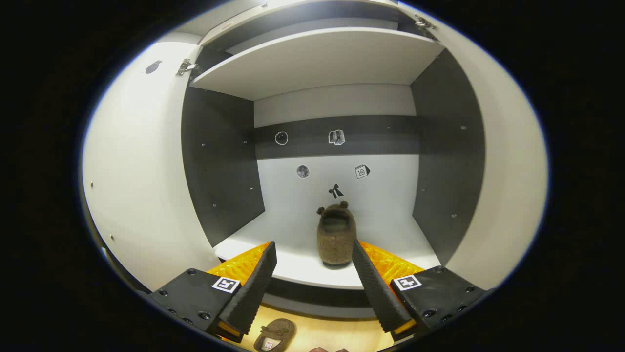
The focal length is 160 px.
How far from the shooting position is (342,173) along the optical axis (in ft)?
1.409

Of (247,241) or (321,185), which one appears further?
(321,185)

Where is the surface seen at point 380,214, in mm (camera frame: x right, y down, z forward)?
(199, 120, 426)

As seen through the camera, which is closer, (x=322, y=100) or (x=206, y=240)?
(x=206, y=240)

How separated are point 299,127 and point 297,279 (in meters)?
0.424

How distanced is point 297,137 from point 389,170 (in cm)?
28.2

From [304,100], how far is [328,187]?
30.0cm

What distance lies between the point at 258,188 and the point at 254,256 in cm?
41.8

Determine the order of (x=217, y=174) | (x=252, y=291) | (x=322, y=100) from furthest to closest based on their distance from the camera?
1. (x=322, y=100)
2. (x=217, y=174)
3. (x=252, y=291)

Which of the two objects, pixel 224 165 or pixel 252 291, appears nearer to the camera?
pixel 252 291

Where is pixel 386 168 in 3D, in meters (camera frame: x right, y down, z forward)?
(0.198, -0.033, 0.391)

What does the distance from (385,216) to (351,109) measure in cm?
36.2

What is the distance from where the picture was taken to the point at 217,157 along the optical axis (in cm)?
33.3

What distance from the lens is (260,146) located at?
476 millimetres

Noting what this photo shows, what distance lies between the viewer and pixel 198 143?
27.2cm

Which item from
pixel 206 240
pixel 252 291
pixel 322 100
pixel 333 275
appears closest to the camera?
pixel 252 291

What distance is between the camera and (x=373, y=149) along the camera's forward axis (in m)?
0.389

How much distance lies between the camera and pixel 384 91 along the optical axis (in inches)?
13.18

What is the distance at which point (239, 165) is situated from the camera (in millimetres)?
416

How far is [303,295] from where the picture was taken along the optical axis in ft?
0.977

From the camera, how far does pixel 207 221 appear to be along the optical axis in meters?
0.295

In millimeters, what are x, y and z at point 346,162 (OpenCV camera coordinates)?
(91, -53, 418)

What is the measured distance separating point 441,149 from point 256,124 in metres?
0.518
